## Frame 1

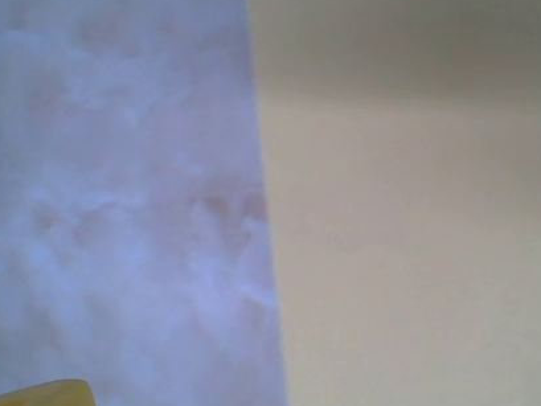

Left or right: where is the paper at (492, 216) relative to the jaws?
Right, judging by the image.

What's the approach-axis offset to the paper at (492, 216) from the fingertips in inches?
Around 2.0 inches forward.

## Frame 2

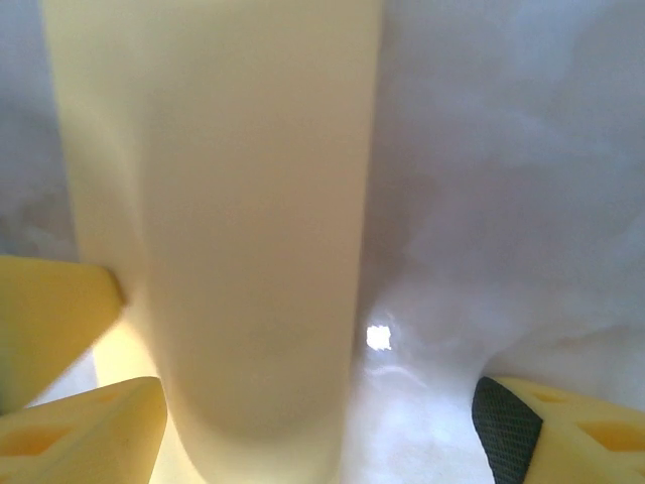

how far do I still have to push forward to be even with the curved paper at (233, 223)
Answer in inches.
Around 0.8 inches forward.

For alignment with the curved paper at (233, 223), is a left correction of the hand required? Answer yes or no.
yes

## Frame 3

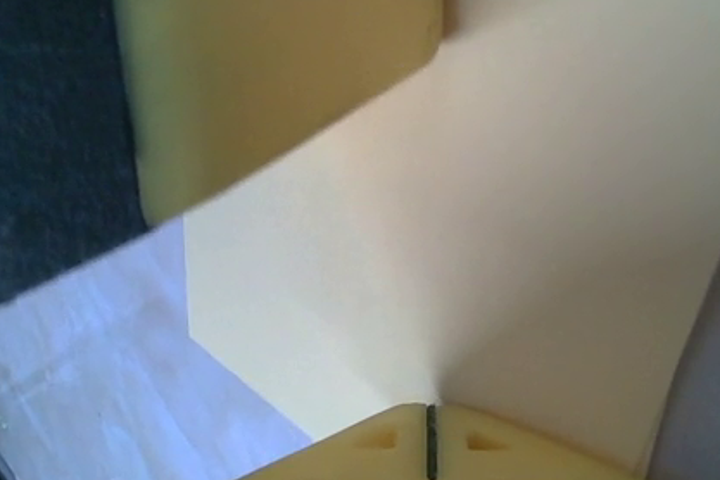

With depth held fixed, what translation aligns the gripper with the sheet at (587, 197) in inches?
Slide 0.6 inches to the right and 1.6 inches up.

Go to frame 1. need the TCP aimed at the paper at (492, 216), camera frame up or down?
Shift up.

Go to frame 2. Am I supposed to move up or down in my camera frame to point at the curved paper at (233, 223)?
Nudge it up.

